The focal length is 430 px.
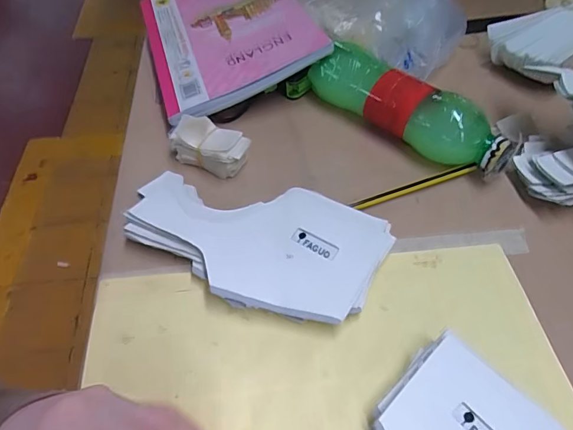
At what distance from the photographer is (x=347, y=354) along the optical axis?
291 mm

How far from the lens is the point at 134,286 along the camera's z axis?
1.062ft

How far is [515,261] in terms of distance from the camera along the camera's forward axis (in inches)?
13.09

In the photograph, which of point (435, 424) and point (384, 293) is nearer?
point (435, 424)

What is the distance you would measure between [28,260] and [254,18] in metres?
1.07

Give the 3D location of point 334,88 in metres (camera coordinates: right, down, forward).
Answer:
(0.047, -0.123, 0.416)

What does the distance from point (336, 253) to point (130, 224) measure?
6.36 inches

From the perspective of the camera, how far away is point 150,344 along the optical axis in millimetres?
297

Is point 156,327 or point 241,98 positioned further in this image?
point 241,98

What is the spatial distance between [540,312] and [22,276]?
1.23 m

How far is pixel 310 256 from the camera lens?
30.9 centimetres

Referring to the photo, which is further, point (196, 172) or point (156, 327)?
point (196, 172)

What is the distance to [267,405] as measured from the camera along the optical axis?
26.9cm

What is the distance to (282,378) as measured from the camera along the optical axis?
279 mm

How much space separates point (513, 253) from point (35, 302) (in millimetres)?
1129

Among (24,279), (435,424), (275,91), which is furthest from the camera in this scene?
(24,279)

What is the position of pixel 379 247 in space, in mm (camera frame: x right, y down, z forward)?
(66, 23, 302)

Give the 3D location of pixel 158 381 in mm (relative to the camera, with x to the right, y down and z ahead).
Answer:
(-84, 110, 281)

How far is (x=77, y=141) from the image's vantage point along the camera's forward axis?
4.621 feet

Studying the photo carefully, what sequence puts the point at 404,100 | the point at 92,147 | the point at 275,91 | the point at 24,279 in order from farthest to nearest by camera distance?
the point at 92,147, the point at 24,279, the point at 275,91, the point at 404,100

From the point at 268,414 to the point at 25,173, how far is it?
52.92 inches

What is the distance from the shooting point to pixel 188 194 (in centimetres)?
35.9

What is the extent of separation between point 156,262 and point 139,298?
3.1 cm
